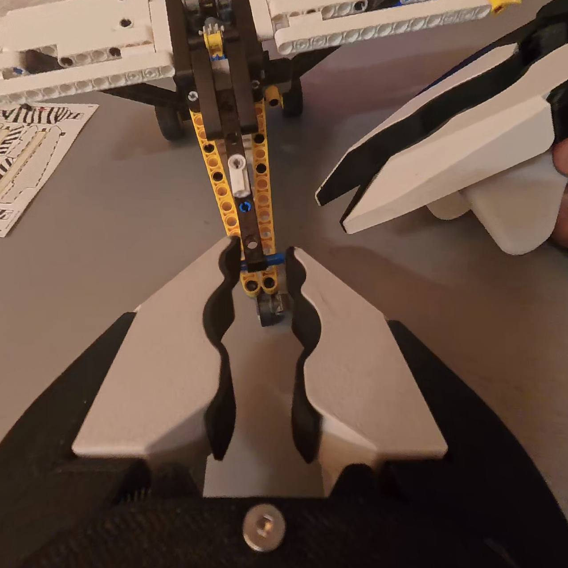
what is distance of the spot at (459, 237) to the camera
8.2 inches
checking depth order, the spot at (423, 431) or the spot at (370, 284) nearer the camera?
the spot at (423, 431)
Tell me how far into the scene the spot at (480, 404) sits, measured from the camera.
2.9 inches
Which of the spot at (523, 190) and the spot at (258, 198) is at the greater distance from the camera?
the spot at (258, 198)
